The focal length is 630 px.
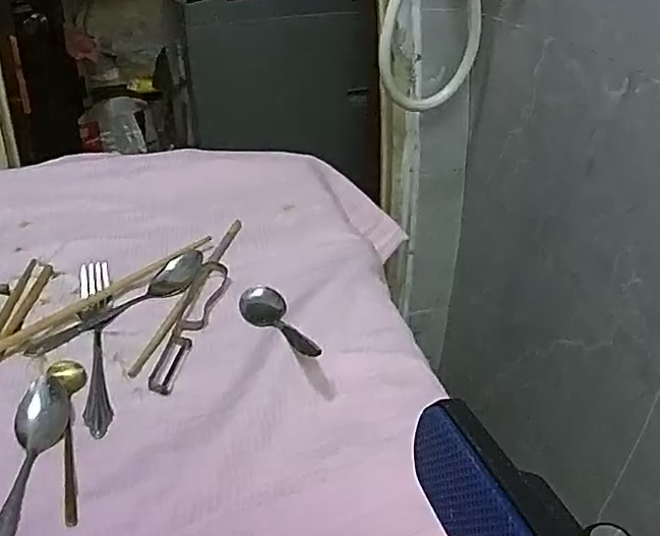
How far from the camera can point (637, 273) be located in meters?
0.687

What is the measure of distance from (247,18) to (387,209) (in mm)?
512

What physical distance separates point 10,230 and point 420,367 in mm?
425

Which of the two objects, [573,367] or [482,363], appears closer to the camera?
[573,367]

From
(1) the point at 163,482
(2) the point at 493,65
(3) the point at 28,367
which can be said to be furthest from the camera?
(2) the point at 493,65

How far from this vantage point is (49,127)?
1.659 metres

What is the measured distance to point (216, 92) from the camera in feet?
4.359

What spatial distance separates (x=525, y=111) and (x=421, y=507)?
28.01 inches

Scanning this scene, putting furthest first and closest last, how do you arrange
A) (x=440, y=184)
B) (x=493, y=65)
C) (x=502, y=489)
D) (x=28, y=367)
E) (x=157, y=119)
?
(x=157, y=119) → (x=440, y=184) → (x=493, y=65) → (x=28, y=367) → (x=502, y=489)

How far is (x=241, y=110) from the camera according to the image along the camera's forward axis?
1367 millimetres

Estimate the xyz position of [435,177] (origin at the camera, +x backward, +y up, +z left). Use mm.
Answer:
(-1145, 162, -201)

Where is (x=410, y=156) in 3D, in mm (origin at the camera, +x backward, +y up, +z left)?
(-1119, 197, -150)

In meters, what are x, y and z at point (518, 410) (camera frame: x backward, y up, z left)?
(-1.017, -0.238, -0.330)

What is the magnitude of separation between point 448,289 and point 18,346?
38.45 inches

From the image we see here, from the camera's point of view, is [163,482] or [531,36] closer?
[163,482]

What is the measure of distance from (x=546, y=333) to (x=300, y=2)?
0.866 meters

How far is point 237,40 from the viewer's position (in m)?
1.289

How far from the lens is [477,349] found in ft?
3.851

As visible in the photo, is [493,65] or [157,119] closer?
[493,65]

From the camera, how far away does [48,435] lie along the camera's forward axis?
1.134 ft

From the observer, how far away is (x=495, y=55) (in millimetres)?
941

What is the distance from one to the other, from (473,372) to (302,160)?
0.647 meters

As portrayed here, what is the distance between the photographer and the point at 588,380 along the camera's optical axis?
804mm
